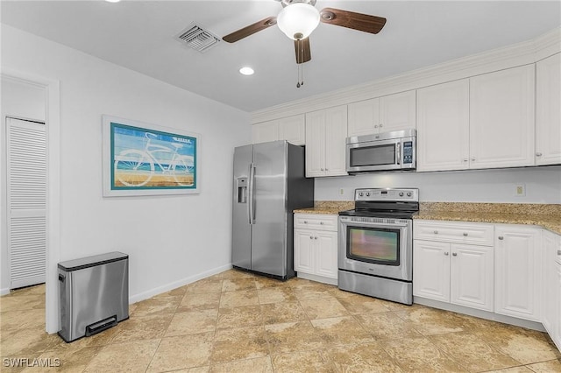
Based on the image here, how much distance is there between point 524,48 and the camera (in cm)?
244

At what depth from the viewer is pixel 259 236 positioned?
3797 millimetres

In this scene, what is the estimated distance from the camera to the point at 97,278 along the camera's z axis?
2359 mm

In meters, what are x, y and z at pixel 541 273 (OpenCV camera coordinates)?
(2.07, 0.69, 2.17)

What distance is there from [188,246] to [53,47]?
241 centimetres

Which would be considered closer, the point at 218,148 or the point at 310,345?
the point at 310,345

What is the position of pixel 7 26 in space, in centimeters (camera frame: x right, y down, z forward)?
(-212, -124, 212)

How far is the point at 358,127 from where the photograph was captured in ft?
11.4

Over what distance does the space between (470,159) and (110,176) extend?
3.62 m

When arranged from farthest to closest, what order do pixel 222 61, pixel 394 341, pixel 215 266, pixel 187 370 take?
pixel 215 266 > pixel 222 61 > pixel 394 341 > pixel 187 370

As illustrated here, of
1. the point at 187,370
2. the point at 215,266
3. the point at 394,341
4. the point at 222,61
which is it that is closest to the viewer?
the point at 187,370

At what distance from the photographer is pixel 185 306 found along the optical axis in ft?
9.24

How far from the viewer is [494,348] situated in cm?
206

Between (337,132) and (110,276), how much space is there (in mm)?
3002

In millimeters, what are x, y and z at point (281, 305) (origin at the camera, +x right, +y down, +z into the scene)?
(14, 1243, 2852)

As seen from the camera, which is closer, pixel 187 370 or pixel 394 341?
pixel 187 370

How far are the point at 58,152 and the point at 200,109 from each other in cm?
174

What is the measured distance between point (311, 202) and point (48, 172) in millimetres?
3083

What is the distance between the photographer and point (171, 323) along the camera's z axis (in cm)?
247

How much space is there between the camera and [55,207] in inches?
92.4

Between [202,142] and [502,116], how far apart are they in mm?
3358

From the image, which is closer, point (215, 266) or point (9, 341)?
point (9, 341)

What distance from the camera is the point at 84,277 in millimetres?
2281
